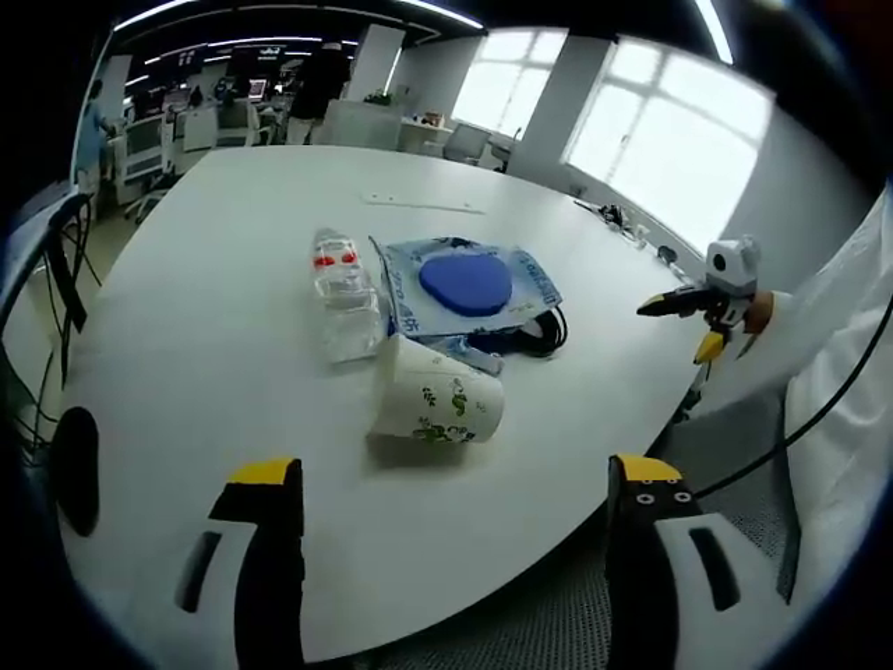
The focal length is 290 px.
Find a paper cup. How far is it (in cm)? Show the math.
Position in the image: (436, 398)
Endpoints: (432, 442), (445, 356)
Size in pixels = √((445 − 432)² + (442 − 356)²) = 87 px
Real size ≈ 5.9 cm
Distance from the camera = focal length × real size ÷ size in pixels = 290 × 5.9 ÷ 87 = 19.7 cm
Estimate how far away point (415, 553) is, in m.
0.14
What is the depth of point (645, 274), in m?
0.84
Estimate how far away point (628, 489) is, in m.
0.08
